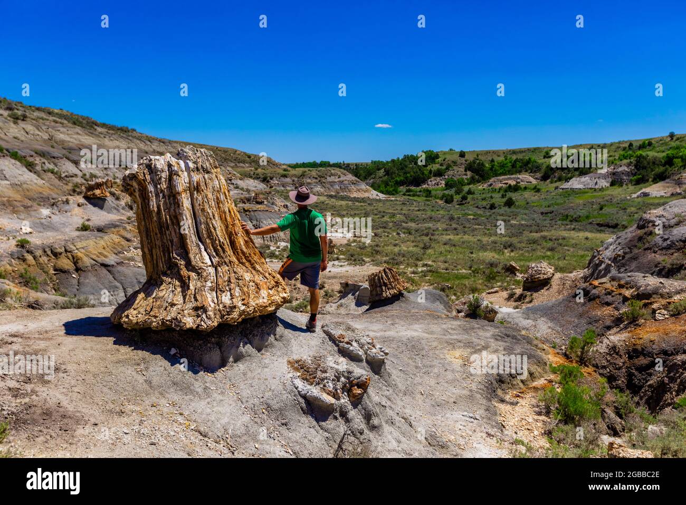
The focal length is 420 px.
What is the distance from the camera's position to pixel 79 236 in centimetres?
1883

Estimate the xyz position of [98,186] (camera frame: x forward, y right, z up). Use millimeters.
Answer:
(27016, -15577, 4193)

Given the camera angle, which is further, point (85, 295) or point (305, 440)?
point (85, 295)

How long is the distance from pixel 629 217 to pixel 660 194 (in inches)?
583

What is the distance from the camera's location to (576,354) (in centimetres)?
1075

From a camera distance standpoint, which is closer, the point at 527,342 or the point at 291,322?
the point at 291,322

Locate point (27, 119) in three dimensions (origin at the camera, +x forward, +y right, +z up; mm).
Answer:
(41594, -31034, 13041)

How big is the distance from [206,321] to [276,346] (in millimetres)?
1378

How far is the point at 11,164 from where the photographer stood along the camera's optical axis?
26047 millimetres

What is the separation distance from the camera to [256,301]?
671 centimetres

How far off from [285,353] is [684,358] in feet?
25.6

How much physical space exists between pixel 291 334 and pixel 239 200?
35901 millimetres

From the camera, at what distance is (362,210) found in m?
61.1

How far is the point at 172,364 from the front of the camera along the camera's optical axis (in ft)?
19.7

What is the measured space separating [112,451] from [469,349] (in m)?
8.01

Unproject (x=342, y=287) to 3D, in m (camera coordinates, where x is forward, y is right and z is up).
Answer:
(19.11, -0.04, -1.56)

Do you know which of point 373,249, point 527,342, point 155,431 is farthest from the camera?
point 373,249

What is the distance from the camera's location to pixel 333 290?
20.1 m

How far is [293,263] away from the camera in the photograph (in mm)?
7473

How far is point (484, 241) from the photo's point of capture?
3569 centimetres

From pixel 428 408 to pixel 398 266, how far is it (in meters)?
19.1

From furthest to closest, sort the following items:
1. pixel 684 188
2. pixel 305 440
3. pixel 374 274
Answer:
1. pixel 684 188
2. pixel 374 274
3. pixel 305 440
